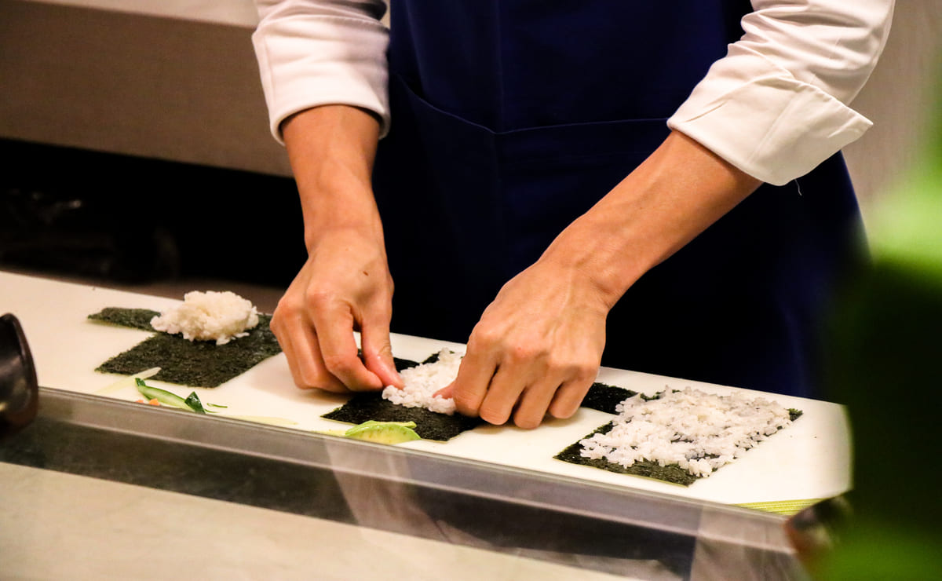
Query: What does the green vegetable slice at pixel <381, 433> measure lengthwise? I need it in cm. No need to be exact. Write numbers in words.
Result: nine centimetres
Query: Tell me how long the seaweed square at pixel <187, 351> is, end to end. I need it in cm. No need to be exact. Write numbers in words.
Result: twenty centimetres
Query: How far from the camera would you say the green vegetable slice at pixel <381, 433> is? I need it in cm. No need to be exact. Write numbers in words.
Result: one hundred twenty-seven centimetres
